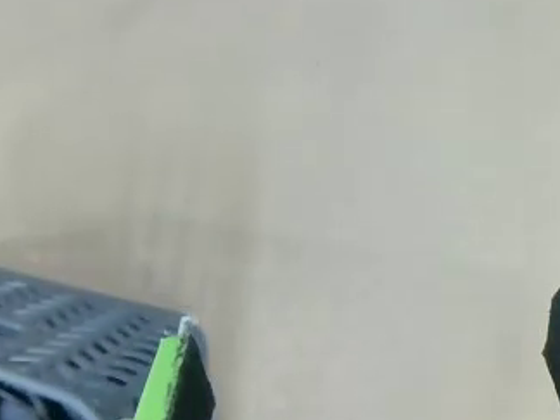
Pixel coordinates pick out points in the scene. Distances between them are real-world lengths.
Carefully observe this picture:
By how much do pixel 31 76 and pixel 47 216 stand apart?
7.7cm

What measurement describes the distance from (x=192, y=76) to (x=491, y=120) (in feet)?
0.480

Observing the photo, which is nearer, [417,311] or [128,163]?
[417,311]

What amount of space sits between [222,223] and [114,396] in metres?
0.114

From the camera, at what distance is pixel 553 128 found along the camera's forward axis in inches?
10.64

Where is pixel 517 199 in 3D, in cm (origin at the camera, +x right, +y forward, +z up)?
(11.0, 27.8, 0.4)

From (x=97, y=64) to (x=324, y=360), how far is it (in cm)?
19.1

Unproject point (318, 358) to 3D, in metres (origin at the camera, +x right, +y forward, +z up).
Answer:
(0.018, 0.309, -0.075)

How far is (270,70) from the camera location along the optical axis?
0.971 ft

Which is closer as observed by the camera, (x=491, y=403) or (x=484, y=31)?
(x=484, y=31)

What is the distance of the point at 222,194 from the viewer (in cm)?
30.9

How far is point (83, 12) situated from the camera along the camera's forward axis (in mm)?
314

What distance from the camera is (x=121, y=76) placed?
1.027ft

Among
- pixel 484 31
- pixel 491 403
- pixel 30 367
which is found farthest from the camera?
pixel 491 403

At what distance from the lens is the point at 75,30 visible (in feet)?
1.036

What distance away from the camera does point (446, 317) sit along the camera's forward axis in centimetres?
29.3

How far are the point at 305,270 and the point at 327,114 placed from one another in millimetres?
76

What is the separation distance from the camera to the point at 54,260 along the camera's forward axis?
33.5 cm

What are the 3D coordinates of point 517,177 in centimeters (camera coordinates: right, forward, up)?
(11.0, 27.7, 1.5)

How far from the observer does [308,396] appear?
12.34 inches

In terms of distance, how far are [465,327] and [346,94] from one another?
0.126 m

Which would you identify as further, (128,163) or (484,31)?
(128,163)

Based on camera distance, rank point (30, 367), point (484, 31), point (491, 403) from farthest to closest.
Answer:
point (491, 403)
point (484, 31)
point (30, 367)
